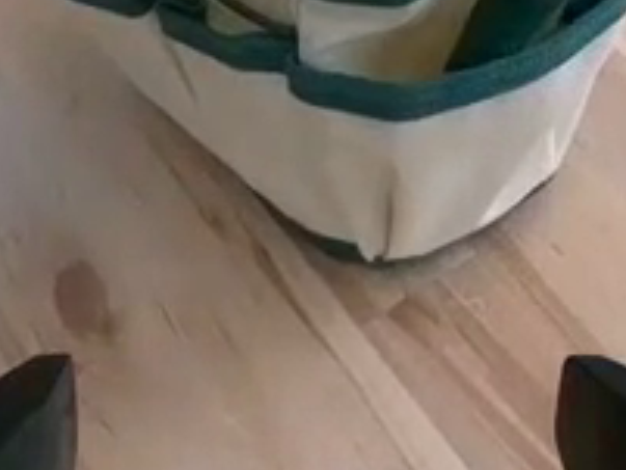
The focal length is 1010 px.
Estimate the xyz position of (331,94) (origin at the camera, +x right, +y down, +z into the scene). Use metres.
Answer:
(0.004, -0.032, 0.228)

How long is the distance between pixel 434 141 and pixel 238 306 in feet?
0.34

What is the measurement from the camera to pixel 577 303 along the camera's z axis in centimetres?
30.6

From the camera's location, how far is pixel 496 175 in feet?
0.89

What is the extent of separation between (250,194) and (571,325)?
4.37 inches

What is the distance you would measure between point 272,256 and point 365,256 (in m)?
0.03

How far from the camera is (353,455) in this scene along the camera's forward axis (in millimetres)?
288

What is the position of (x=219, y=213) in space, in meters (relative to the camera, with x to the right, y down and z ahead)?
(-0.032, -0.007, 0.336)

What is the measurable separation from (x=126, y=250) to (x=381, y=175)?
11.4cm

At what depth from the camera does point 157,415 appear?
300 millimetres

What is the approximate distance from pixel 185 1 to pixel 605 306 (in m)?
0.16

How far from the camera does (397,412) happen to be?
29.3 cm

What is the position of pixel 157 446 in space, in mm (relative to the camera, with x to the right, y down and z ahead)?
(-46, 62, 294)

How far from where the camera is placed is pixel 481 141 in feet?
0.81

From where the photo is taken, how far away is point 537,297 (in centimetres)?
30.8

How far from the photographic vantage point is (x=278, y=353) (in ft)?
1.01

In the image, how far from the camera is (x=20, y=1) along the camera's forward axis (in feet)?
1.31

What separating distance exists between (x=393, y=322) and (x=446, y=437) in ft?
0.13
